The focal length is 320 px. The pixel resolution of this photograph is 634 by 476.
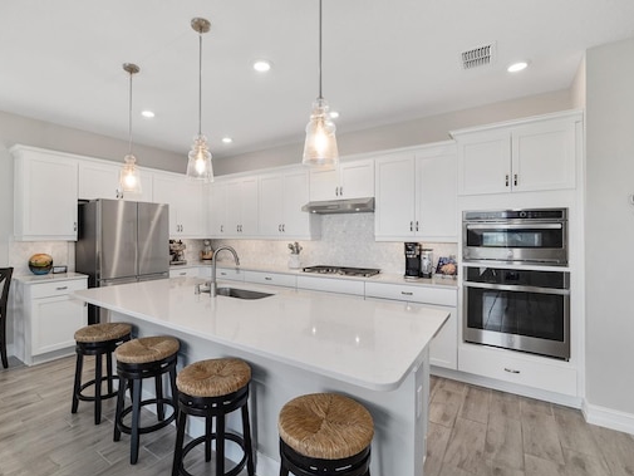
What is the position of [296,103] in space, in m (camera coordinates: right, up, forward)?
(-0.23, 1.43, 3.43)

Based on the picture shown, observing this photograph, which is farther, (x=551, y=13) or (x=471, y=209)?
(x=471, y=209)

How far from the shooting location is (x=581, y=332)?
107 inches

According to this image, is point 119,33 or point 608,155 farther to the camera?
point 608,155

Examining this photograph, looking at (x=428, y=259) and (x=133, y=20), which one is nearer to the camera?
(x=133, y=20)

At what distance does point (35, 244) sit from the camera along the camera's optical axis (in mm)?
3707

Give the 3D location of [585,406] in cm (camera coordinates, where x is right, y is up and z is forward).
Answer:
(204, -129, 264)

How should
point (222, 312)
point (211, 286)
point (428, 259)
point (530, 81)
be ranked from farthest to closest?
point (428, 259) → point (530, 81) → point (211, 286) → point (222, 312)

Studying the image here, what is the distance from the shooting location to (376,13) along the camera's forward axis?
2.06 metres

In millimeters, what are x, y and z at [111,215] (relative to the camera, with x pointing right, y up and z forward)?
(-2554, 278, 3812)

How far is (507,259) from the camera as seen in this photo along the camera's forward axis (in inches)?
117

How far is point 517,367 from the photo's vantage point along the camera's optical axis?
293 centimetres

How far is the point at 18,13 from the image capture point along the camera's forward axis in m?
1.90

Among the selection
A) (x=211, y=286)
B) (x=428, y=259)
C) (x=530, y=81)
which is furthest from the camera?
(x=428, y=259)

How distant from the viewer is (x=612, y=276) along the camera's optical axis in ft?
8.33

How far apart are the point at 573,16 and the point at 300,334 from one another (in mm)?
2623

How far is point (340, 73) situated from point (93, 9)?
1.82 metres

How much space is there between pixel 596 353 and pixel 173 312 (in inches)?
121

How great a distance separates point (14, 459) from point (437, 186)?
13.2 ft

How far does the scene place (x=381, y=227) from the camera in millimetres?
3856

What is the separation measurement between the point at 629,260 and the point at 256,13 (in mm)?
3086

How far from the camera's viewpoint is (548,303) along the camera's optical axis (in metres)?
2.83

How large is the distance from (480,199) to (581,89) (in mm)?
1093
